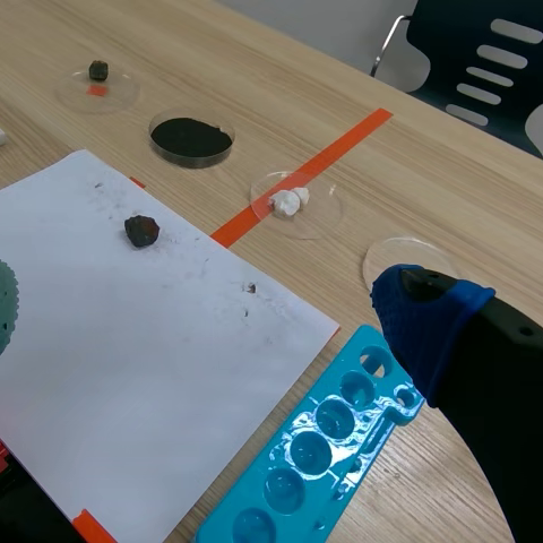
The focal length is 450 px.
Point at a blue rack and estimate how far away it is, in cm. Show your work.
Pixel: (321, 442)
Opposite edges: (278, 430), (354, 490)
Size in pixels = √((354 − 278)² + (490 − 430)²) = 97 px
True size ≈ 5.5 cm
Depth = focal length × true size / size in pixels = 450 × 5.5 / 97 = 25.5 cm
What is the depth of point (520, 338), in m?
0.074
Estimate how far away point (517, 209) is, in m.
0.462
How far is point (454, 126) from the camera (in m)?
0.551
